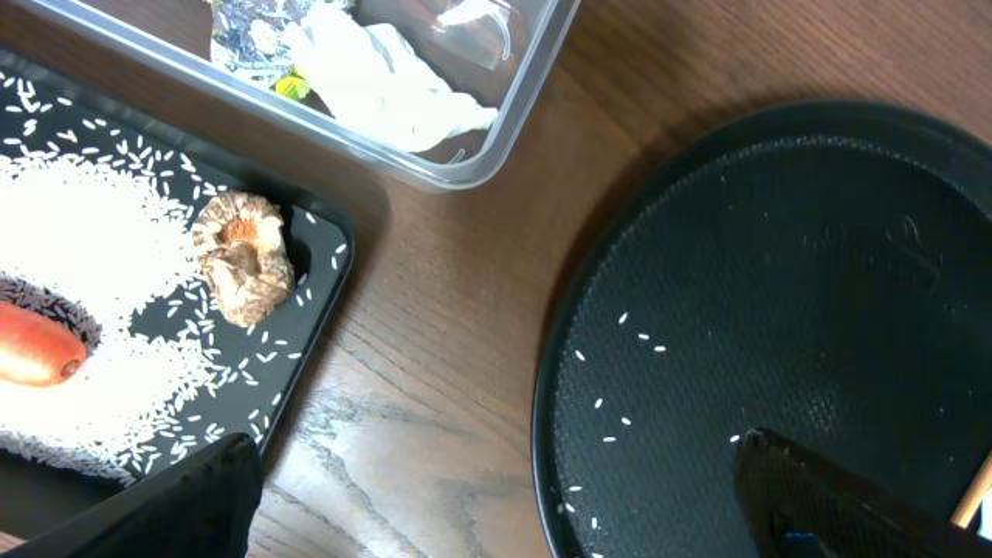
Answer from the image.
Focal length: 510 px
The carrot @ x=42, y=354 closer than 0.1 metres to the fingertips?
nope
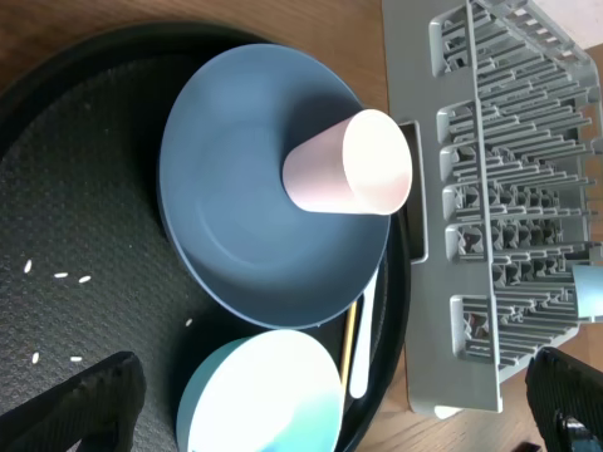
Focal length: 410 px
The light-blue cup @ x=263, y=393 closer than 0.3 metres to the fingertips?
yep
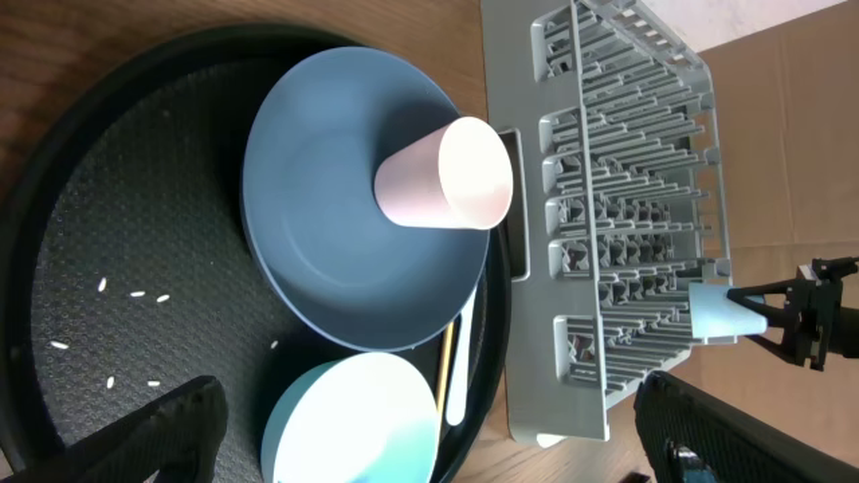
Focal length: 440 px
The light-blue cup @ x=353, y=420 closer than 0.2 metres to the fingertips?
nope
